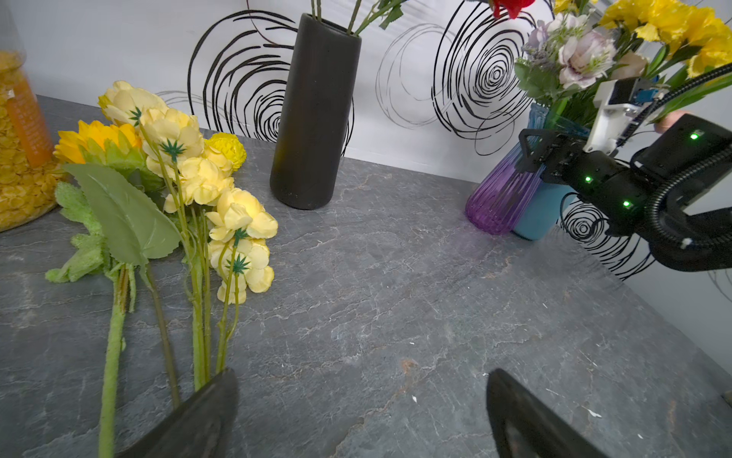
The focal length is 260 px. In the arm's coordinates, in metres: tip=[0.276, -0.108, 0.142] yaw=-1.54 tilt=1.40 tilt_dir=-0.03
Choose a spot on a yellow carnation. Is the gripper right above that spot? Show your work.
Yellow carnation: pixel (225, 142)
Spot straight below the gripper: below the picture
Error right in the picture ~ -0.176 m
Error up in the picture ~ 0.317 m
Picture right, in the arm's axes = (cos(yaw), sin(yaw)) = (cos(-1.54), sin(-1.54)) = (0.031, -1.000)
Picture up, in the arm's axes = (-sin(yaw), cos(yaw)) = (1.000, 0.031)
Move = error right * picture right + error up * picture up = -0.176 * (0.031, -1.000) + 0.317 * (1.000, 0.031) = (0.312, 0.186) m
Target = tip + move = (0.276, -0.108) + (0.312, 0.186) = (0.588, 0.078) m
Length of the move = sqrt(0.312**2 + 0.186**2) = 0.363 m
Lined up (within 0.02 m)? 0.363 >= 0.02, so no
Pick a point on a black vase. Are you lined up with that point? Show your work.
Black vase: pixel (321, 80)
Spot straight below the gripper: below the picture
Error right in the picture ~ -0.061 m
Error up in the picture ~ 0.282 m
Picture right, in the arm's axes = (cos(yaw), sin(yaw)) = (cos(-1.54), sin(-1.54)) = (0.031, -1.000)
Picture up, in the arm's axes = (-sin(yaw), cos(yaw)) = (1.000, 0.031)
Move = error right * picture right + error up * picture up = -0.061 * (0.031, -1.000) + 0.282 * (1.000, 0.031) = (0.280, 0.070) m
Target = tip + move = (0.276, -0.108) + (0.280, 0.070) = (0.556, -0.038) m
Length of the move = sqrt(0.280**2 + 0.070**2) = 0.289 m
Lined up (within 0.02 m)? 0.289 >= 0.02, so no
